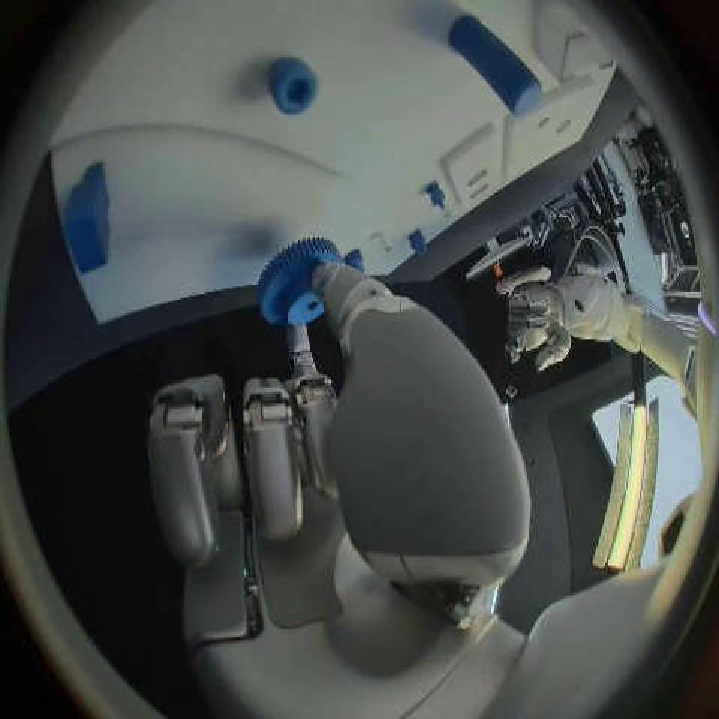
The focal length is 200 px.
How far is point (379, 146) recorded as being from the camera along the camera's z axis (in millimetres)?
92

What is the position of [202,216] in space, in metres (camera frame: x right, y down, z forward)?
(-0.078, -0.059, 0.076)

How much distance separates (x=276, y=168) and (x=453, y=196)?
0.20 meters

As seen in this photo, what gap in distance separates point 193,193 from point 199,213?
1.2 centimetres

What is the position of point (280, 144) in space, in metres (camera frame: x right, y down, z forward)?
(-0.031, -0.073, 0.064)

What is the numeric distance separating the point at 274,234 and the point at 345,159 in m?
0.06

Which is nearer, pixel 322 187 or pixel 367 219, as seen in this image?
pixel 322 187

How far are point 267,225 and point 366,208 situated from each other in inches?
3.28

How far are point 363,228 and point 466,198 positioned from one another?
0.14m

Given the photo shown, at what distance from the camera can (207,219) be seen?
0.08 meters

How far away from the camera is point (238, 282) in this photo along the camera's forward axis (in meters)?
0.15

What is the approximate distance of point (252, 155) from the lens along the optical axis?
0.214ft

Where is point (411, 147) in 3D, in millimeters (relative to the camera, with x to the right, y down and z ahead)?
(37, -111, 101)

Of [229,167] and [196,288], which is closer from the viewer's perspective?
[229,167]

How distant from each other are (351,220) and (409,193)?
0.06 m

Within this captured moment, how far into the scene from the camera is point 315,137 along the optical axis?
67mm

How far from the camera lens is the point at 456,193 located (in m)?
0.18

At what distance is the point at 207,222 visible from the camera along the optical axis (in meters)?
0.08

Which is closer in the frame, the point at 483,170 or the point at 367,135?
the point at 367,135

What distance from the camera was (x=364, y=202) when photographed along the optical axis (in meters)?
0.14

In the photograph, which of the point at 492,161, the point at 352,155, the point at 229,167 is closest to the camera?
the point at 229,167

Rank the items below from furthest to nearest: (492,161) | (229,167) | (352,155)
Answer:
(492,161) > (352,155) > (229,167)

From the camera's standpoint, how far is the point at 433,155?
116 millimetres
